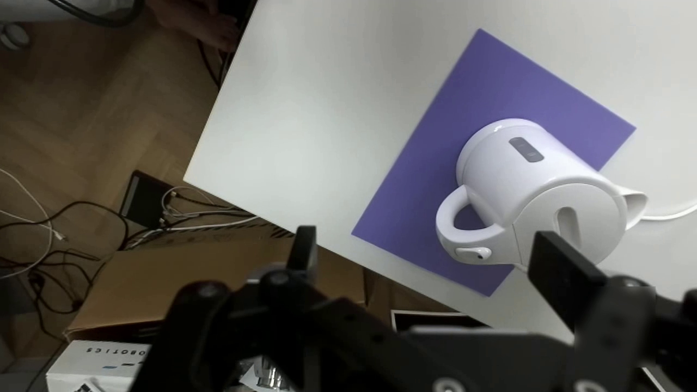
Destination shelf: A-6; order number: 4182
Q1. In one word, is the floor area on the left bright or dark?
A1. Dark

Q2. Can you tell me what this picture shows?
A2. A white electric kettle sits on a purple sheet on a white table, with black gripper parts in the foreground and cables and boxes on the wooden floor below.

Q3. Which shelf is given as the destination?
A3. Shelf A-6

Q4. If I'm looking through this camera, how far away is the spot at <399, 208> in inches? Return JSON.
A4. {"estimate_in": 23.2}

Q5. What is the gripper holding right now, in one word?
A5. Nothing

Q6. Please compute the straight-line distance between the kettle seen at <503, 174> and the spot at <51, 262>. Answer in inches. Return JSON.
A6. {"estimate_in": 66.4}

